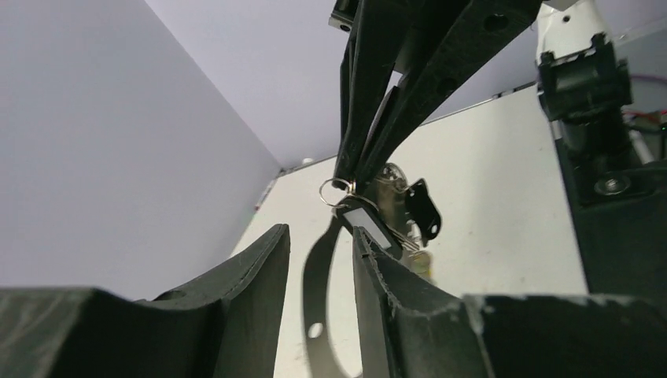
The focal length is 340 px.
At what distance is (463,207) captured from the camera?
20.09 inches

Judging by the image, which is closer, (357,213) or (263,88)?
(357,213)

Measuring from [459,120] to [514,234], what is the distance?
0.327 metres

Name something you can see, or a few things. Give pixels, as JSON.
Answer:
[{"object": "black tag", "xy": [370, 224]}]

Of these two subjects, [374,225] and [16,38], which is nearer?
[374,225]

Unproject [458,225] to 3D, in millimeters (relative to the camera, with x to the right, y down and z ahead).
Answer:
(184, 46, 490)

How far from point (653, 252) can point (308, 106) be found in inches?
29.70

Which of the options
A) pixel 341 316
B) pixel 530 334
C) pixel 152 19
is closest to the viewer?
pixel 530 334

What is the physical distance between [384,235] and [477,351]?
15.1 cm

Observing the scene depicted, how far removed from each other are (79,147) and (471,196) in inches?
28.36

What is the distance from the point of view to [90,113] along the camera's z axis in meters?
0.680

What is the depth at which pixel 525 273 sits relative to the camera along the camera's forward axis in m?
0.383

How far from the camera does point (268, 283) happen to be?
0.334 ft

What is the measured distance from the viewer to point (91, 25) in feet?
2.343

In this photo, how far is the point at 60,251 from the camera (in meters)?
0.599

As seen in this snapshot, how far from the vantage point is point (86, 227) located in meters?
0.638

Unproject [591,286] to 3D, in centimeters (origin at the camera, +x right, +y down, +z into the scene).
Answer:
(25.8, 9.2, 33.4)

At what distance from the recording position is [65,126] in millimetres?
639
